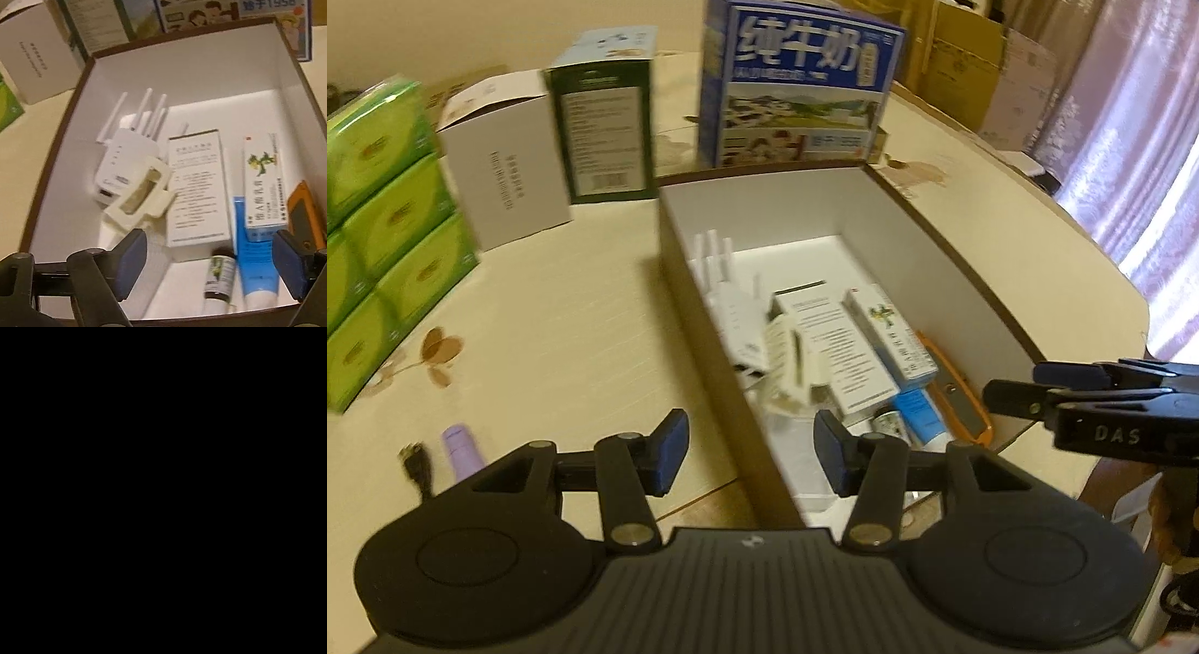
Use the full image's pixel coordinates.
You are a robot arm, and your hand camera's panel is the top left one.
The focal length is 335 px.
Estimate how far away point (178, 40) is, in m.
0.403
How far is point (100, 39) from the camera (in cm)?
55.0
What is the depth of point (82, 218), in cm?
32.4
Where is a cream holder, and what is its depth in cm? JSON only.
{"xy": [141, 193], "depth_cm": 32.2}
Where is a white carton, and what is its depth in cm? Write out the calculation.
Pixel: (197, 189)
Edges: (168, 190), (226, 187)
Apparent span = √((226 − 168)² + (190 − 187)²) = 58 px
Real span ≈ 5.8 cm
Distance = focal length × real span ÷ apparent span = 335 × 5.8 ÷ 58 = 33.5 cm
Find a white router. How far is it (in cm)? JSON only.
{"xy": [121, 160], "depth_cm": 36.0}
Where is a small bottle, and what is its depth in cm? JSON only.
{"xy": [219, 276], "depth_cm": 27.8}
